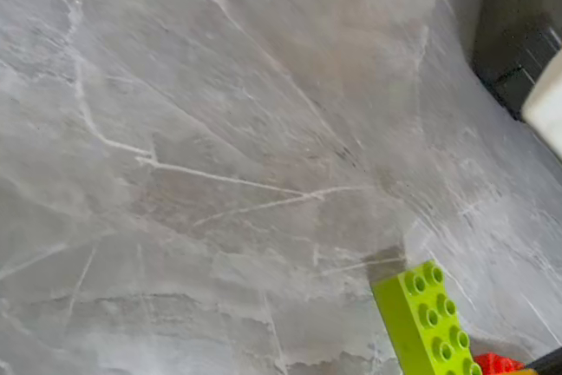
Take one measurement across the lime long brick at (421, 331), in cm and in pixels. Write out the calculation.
True size ~ 3.7 cm
Opposite edges: (391, 343), (457, 318)
Apparent size = sqrt((457 - 391)**2 + (343 - 318)**2) = 71 px
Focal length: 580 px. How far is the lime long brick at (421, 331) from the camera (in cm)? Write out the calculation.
Depth = focal length * true size / apparent size = 580 * 3.7 / 71 = 30.2 cm
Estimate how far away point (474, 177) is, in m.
0.390
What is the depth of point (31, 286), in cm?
19.0
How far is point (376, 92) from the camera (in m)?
0.350
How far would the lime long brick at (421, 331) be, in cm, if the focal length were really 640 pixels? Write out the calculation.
Depth = focal length * true size / apparent size = 640 * 3.7 / 71 = 33.4 cm
